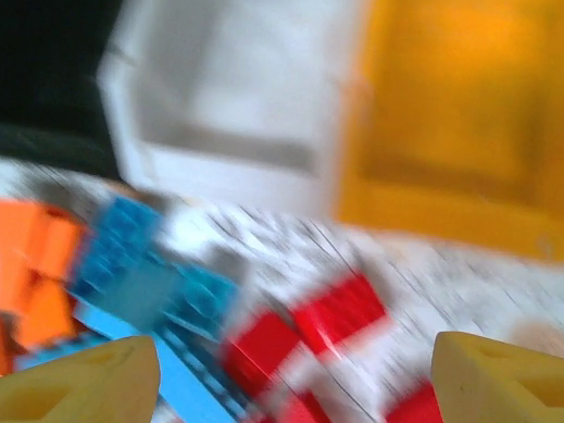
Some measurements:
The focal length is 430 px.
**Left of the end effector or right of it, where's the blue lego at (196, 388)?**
left

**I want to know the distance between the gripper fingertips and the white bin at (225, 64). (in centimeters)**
23.9cm

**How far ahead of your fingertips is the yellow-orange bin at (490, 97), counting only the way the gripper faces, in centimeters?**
19.0cm

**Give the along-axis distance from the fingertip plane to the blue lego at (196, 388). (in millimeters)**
81mm

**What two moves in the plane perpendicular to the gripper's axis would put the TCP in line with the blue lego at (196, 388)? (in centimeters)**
left by 4.8cm, then down by 10.7cm

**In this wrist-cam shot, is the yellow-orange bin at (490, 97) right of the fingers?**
yes

